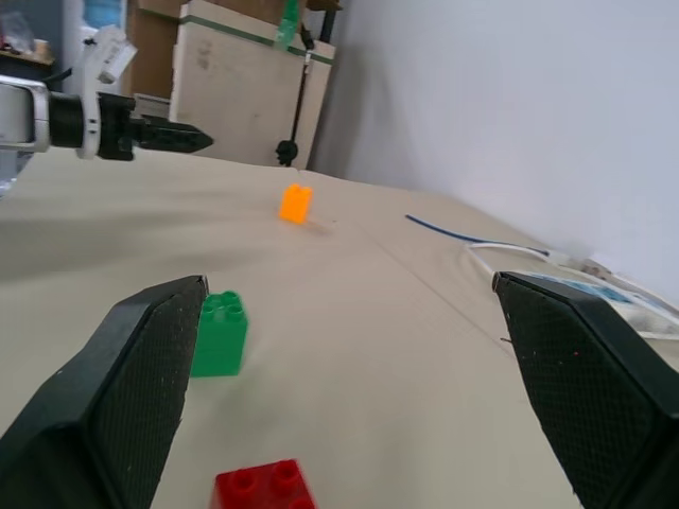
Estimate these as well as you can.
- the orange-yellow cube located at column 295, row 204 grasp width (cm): 3.6
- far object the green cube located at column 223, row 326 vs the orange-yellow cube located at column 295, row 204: orange-yellow cube
